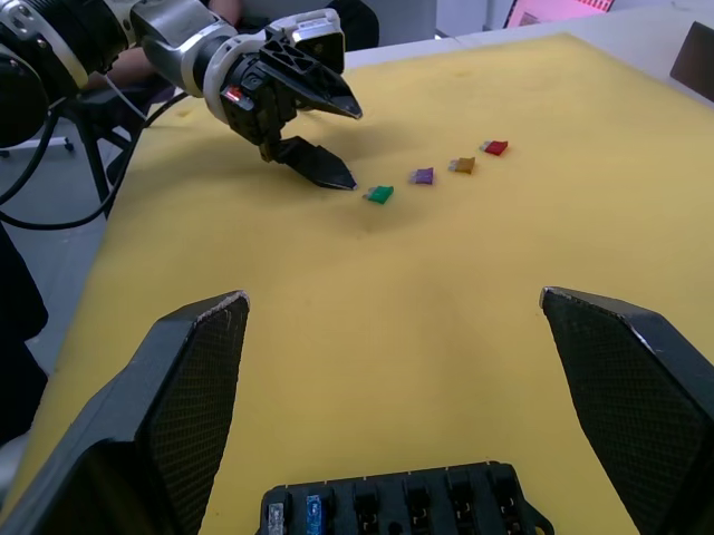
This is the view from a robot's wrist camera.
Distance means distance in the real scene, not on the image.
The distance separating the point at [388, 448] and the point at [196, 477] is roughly 12.4cm.
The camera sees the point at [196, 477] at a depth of 7.1cm.
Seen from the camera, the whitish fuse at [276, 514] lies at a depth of 14.1cm.
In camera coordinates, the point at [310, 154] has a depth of 34.8cm.
